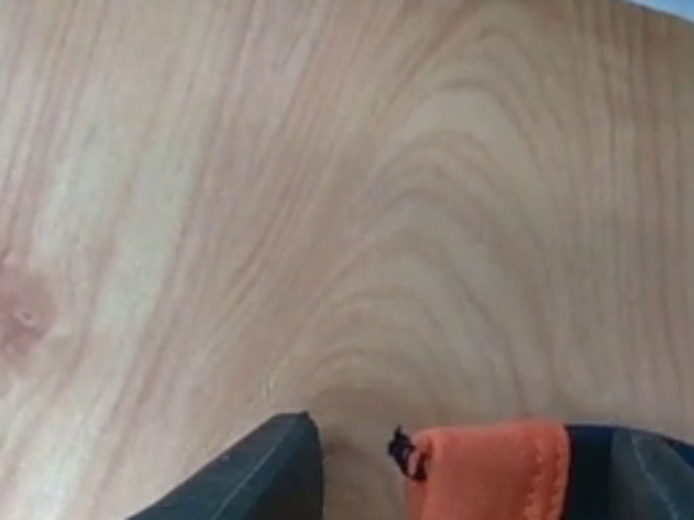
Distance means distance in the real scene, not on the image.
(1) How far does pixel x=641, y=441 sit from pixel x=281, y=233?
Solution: Close to 55 mm.
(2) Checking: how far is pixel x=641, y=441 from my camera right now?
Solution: Maybe 135 mm.
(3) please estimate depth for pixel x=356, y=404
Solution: I'd say 155 mm.
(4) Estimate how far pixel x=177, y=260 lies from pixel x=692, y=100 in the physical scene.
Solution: The distance is about 74 mm.
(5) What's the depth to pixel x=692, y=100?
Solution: Depth: 157 mm.
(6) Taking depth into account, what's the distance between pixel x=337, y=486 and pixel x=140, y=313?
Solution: About 35 mm.
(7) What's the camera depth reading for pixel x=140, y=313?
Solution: It's roughly 156 mm from the lens.
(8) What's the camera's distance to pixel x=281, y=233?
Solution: I'd estimate 157 mm.
